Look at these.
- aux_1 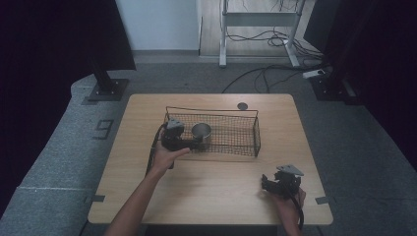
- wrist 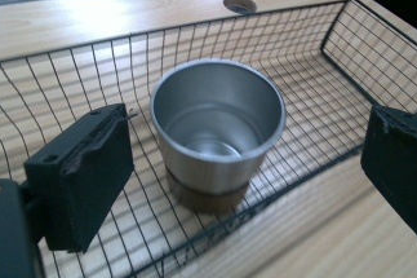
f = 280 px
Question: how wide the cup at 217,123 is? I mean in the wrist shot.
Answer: 7.5 cm.

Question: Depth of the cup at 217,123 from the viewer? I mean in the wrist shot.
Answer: 20.7 cm.

